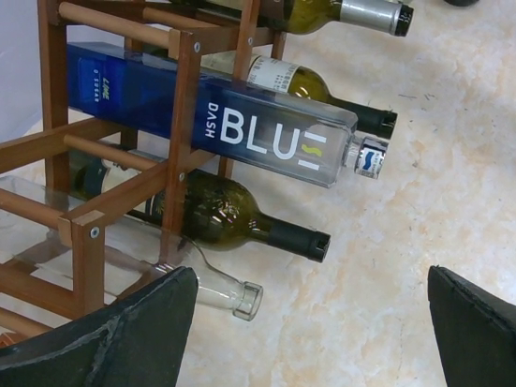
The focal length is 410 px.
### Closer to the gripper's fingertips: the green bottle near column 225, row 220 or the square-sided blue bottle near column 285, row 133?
square-sided blue bottle

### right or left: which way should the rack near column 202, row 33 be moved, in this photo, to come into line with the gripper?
right

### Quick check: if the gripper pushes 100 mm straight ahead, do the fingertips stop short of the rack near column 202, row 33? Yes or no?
Yes.

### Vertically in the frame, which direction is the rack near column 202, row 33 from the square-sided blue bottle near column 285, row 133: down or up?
up

